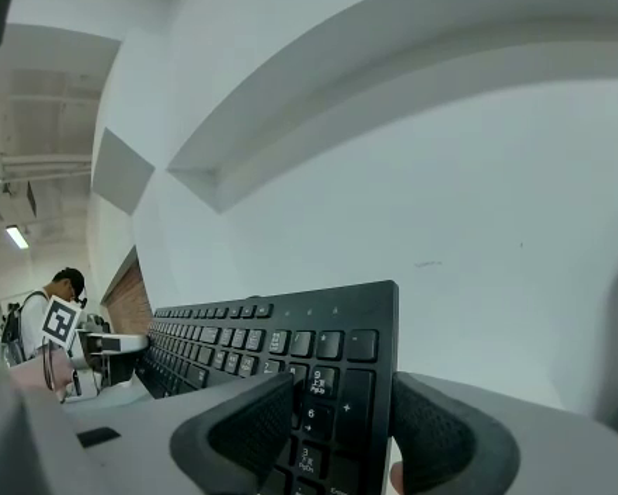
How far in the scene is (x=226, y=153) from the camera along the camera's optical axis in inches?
28.91

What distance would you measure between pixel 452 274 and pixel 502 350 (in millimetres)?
197

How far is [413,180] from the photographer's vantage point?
0.391 m

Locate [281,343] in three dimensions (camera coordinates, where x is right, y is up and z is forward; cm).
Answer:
(-1.7, -5.5, 11.6)

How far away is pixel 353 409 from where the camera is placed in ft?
0.270

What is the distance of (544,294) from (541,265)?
59 millimetres

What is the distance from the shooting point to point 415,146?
38.0 centimetres

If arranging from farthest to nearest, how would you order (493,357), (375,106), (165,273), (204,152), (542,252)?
(165,273)
(204,152)
(375,106)
(493,357)
(542,252)

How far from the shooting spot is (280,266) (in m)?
0.660

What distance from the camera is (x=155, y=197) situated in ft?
2.744

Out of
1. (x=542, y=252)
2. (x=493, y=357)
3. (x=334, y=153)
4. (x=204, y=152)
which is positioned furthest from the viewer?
(x=204, y=152)

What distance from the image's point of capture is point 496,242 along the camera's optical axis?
30.0 centimetres

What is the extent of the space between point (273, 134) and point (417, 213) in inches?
19.06

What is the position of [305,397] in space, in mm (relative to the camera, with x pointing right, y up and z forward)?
(-4, -77, 95)

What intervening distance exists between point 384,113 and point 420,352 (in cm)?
54.9

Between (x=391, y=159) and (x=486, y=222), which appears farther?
(x=391, y=159)

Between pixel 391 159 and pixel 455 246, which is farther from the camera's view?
pixel 391 159

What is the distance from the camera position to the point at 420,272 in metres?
0.401

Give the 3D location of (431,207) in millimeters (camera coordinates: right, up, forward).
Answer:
(241, 85, 374)

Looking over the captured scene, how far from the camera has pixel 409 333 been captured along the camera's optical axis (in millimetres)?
423

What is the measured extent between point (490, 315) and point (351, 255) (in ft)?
1.106

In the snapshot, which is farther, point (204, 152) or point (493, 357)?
point (204, 152)

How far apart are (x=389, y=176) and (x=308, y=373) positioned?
426 mm
